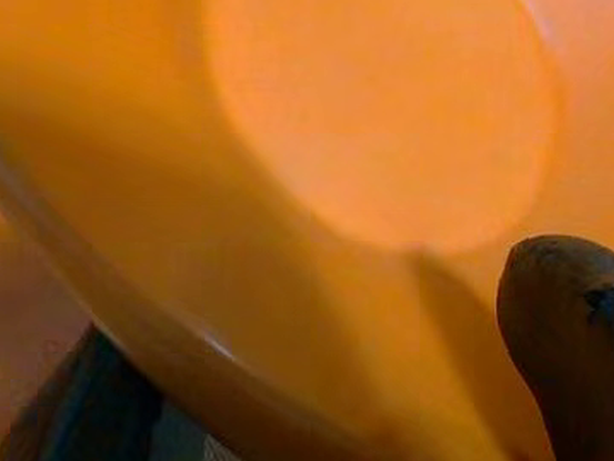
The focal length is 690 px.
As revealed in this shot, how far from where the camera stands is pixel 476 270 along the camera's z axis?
0.133m

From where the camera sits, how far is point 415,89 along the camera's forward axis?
14.7 centimetres

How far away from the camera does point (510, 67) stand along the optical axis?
163 millimetres

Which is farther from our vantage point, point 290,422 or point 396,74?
point 396,74

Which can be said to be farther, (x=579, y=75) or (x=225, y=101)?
(x=579, y=75)

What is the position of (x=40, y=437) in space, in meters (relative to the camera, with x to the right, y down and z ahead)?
(-0.024, 0.019, 0.062)

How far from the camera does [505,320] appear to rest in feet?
0.325

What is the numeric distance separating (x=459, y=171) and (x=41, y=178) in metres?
0.100

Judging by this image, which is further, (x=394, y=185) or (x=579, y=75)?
(x=579, y=75)

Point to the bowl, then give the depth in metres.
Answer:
[377,64], 0.144 metres

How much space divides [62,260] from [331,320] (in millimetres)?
41

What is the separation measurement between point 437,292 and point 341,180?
0.028 metres

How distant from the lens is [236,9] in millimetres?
129

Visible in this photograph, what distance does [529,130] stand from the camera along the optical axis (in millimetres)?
159

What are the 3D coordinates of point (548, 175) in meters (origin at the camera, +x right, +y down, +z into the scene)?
(0.056, -0.013, 0.157)

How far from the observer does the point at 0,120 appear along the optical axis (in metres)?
0.064

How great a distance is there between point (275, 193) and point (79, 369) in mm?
57

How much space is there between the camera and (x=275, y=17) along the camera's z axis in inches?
5.29
